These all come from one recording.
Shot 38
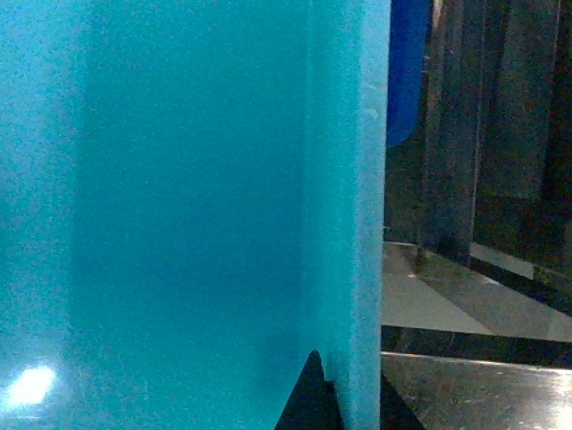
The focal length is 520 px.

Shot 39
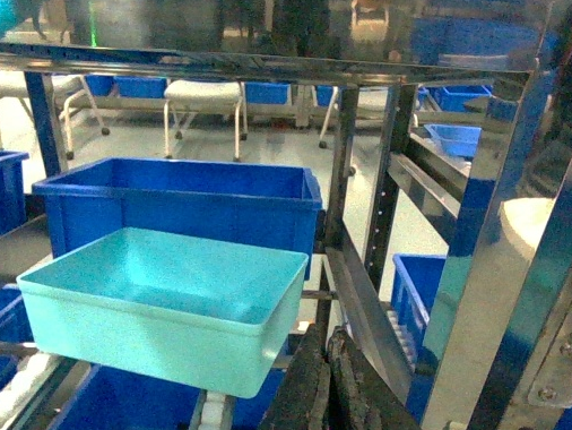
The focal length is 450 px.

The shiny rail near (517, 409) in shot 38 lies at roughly 19 centimetres from the camera.
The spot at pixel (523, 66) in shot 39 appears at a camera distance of 22 centimetres.
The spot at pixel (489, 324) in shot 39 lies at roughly 31 centimetres from the camera.
